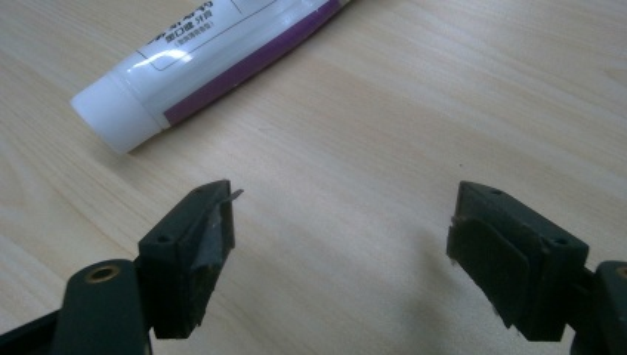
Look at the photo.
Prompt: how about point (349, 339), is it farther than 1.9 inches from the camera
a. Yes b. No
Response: a

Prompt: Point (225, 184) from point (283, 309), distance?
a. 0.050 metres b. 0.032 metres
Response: a

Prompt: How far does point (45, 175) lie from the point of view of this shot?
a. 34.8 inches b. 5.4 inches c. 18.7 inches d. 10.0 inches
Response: b

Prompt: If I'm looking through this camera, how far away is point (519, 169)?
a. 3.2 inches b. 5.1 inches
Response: b

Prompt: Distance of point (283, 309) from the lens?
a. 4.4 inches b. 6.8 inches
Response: a

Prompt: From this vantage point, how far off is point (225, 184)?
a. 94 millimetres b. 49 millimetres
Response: a

